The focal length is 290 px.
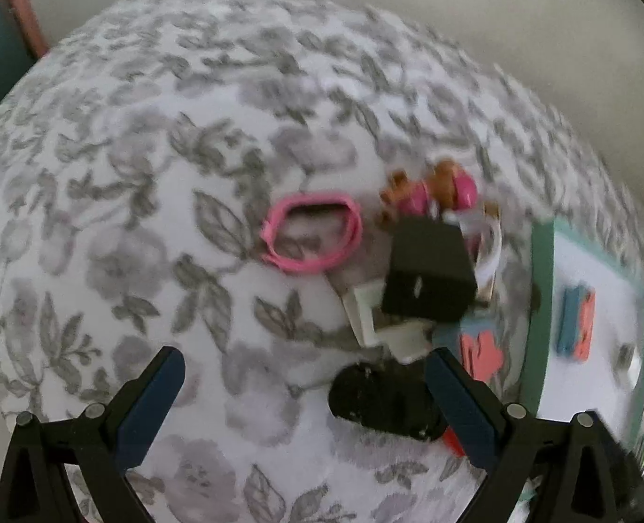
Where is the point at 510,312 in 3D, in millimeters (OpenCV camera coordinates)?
(152, 40, 193)

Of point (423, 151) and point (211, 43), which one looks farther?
point (211, 43)

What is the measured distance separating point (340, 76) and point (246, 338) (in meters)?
0.249

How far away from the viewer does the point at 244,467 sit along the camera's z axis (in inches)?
5.60

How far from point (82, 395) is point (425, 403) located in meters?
0.232

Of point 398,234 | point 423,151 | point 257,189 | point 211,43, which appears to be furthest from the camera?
point 211,43

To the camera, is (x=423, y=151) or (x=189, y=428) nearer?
(x=189, y=428)

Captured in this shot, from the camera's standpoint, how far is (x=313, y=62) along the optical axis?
0.817 feet

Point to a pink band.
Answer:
(312,239)

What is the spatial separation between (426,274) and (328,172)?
0.399 ft

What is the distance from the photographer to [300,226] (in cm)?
19.2

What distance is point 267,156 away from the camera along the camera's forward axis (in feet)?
0.676

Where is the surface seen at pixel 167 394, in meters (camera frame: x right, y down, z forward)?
(-0.054, 0.047, 0.084)

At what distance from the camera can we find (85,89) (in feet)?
0.721

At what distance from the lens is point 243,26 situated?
0.269 m

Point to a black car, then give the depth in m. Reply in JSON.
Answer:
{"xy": [384, 401], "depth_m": 0.144}

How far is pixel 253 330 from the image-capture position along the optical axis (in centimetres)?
16.9

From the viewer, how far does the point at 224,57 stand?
0.243 metres

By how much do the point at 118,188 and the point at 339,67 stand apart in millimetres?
241
